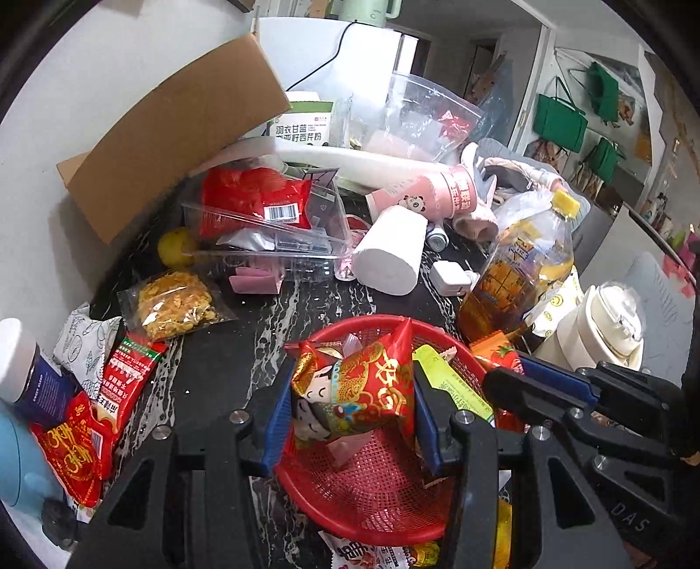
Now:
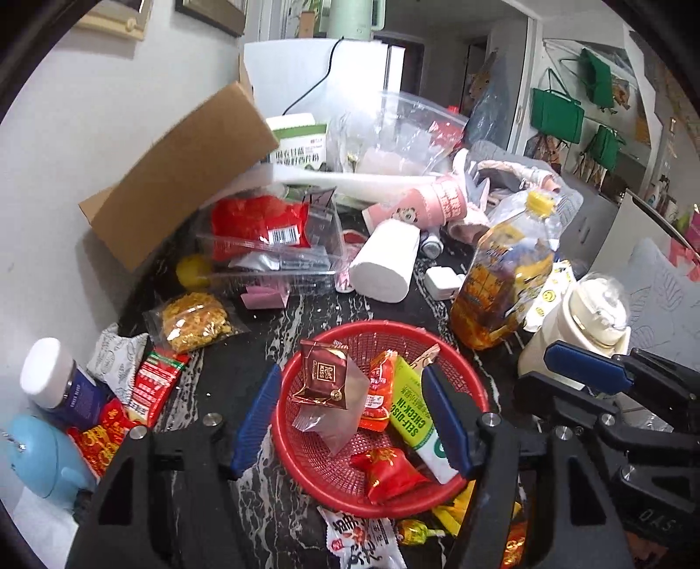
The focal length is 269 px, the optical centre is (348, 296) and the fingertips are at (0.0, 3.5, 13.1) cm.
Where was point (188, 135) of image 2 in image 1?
[187, 84]
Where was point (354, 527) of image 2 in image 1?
[363, 553]
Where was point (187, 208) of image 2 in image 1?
[176, 170]
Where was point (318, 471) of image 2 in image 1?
[316, 488]
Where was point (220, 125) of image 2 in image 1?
[225, 76]
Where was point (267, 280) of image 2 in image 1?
[260, 262]
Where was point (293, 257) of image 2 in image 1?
[291, 237]
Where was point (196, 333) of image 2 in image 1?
[175, 319]
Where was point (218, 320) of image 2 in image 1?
[201, 305]
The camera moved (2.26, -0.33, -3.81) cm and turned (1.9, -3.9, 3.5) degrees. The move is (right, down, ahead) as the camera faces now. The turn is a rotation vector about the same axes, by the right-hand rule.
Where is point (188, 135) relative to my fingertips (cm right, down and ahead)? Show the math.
In image 1: (187, 84)
Lens distortion: too large to triangulate
Depth ≈ 18.7 cm
Right of the camera ≈ -15.1 cm
Down from the camera ≈ -15.2 cm
Offset = (right, down, depth) − fingertips = (-15.1, -15.2, 18.7) − (0.0, 3.5, 13.1) = (-15.1, -18.7, 5.6) cm
Between the fingers? no
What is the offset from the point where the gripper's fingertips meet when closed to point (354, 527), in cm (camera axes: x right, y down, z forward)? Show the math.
In image 1: (363, 553)
Lens distortion: too large to triangulate
Depth ≈ 14.4 cm
Right of the camera ≈ 0.4 cm
Down from the camera ≈ 17.0 cm
Offset = (right, down, depth) − fingertips = (0.4, 17.0, 14.4) − (0.0, 3.5, 13.1) = (0.4, 13.5, 1.3) cm
Between the fingers? no
